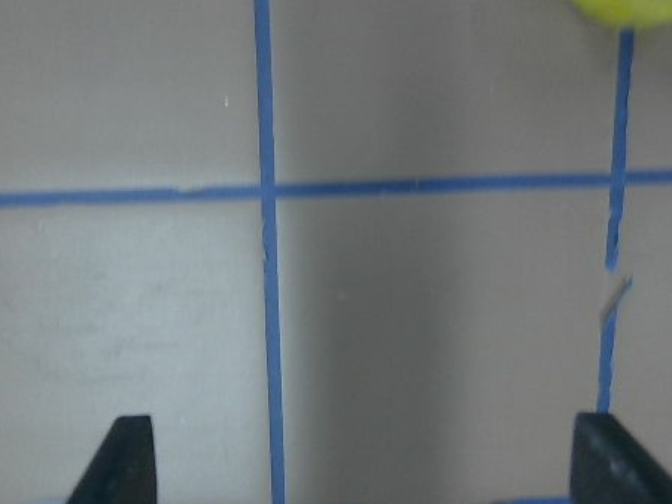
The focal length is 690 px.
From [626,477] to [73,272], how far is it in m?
0.408

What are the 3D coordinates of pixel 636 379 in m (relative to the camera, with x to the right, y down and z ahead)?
(0.209, 0.089, 0.489)

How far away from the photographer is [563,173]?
18.69 inches

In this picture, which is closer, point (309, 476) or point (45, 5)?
point (45, 5)

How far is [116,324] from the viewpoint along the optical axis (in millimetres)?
461

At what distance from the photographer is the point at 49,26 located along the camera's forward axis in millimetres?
441

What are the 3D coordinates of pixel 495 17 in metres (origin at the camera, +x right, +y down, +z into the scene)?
(0.105, -0.155, 0.465)

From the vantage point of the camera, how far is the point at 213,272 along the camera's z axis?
46.3cm

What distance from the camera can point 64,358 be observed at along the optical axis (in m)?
0.461

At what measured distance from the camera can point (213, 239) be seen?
461 millimetres

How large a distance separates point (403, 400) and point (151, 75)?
0.277m

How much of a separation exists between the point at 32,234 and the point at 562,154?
359 mm

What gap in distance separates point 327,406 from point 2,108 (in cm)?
29.4

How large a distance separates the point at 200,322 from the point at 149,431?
338mm

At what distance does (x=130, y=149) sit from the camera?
1.481ft

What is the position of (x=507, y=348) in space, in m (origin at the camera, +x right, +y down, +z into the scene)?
(0.118, 0.066, 0.481)

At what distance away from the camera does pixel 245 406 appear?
47.2 cm

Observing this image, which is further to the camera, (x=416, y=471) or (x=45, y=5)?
(x=416, y=471)

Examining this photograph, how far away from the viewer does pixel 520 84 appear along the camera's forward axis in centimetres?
46.8

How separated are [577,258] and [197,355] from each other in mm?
268

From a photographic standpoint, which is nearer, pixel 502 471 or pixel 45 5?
pixel 45 5
